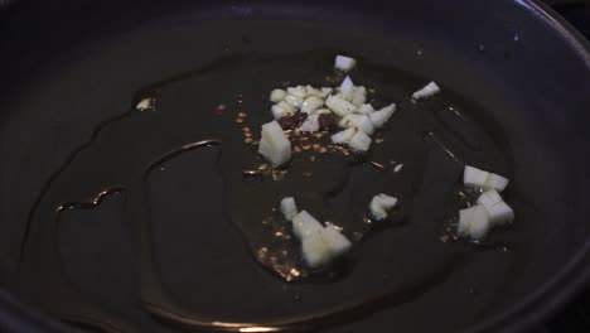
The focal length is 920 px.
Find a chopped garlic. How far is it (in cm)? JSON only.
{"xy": [275, 144], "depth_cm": 33.7}
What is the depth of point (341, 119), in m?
0.36
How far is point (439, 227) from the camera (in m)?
0.32
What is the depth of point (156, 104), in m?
0.37
